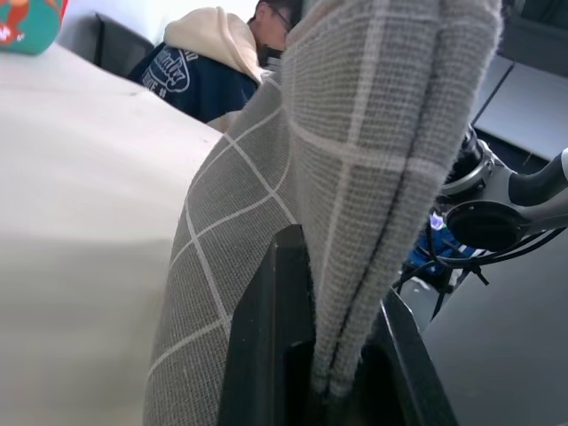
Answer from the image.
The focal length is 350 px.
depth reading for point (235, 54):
0.878 metres
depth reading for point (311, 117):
0.067 metres
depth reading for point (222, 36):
0.877 metres
